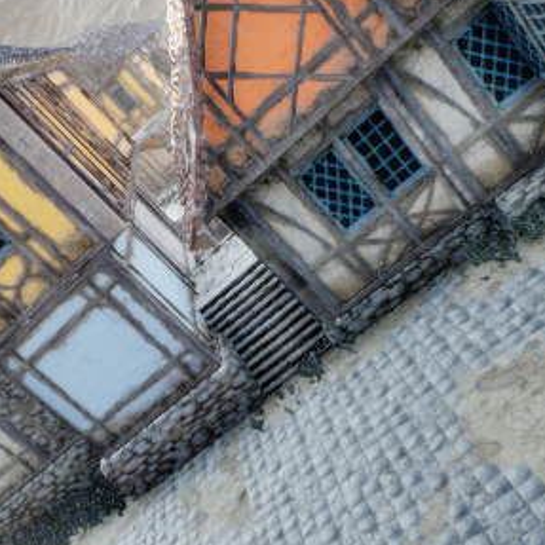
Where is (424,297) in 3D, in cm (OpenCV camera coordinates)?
(230, 44, 1038)

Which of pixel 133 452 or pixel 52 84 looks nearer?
pixel 133 452

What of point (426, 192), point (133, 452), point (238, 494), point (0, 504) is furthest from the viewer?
point (0, 504)

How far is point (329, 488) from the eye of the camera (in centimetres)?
844

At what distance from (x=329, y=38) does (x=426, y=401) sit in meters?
4.98

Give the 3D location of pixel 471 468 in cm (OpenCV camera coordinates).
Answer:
(219, 225, 736)

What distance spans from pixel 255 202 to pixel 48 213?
131 inches

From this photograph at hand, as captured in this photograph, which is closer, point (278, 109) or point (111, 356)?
point (278, 109)

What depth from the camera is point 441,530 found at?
6953mm

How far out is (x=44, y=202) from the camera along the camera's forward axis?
30.8 ft

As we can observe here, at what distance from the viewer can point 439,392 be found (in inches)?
338

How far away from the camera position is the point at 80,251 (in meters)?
9.78

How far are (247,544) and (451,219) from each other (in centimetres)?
591

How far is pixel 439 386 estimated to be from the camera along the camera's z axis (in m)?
8.66

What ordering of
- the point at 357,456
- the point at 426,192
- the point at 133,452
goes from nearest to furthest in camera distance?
the point at 357,456, the point at 426,192, the point at 133,452

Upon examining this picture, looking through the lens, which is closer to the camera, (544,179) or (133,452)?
(544,179)

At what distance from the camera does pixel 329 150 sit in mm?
9708

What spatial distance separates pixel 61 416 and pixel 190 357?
107 inches

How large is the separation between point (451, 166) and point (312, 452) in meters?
4.80

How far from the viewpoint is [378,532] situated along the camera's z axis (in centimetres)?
741

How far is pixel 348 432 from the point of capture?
908 centimetres

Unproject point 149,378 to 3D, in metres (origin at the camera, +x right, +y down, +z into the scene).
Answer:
(-2.27, 1.95, 10.73)

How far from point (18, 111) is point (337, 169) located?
503cm
